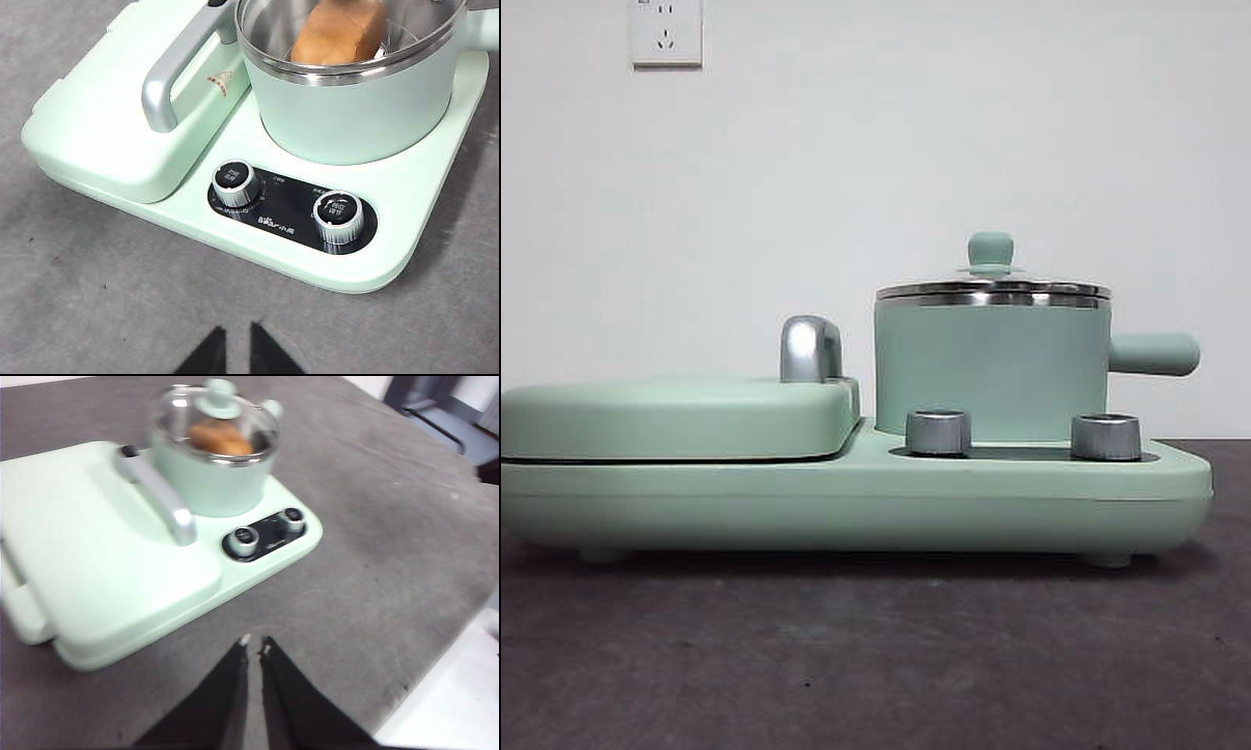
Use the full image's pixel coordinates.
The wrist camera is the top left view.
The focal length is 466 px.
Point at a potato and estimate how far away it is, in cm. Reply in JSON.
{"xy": [338, 31], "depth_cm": 31.2}
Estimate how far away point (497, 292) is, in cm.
33.4
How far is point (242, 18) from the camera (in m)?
0.334
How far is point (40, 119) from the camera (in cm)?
42.6
